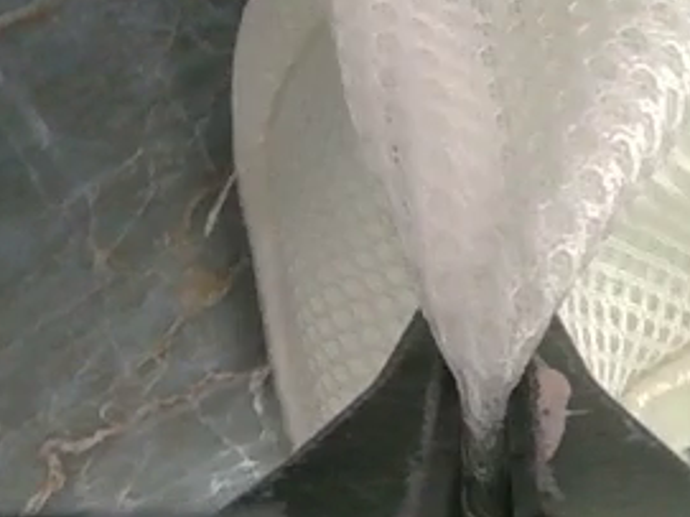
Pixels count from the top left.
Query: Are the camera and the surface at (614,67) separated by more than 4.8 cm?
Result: Yes.
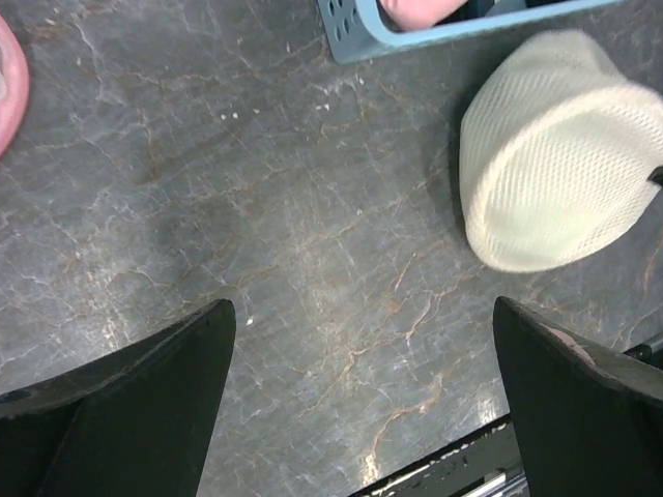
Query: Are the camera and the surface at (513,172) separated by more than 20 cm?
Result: Yes.
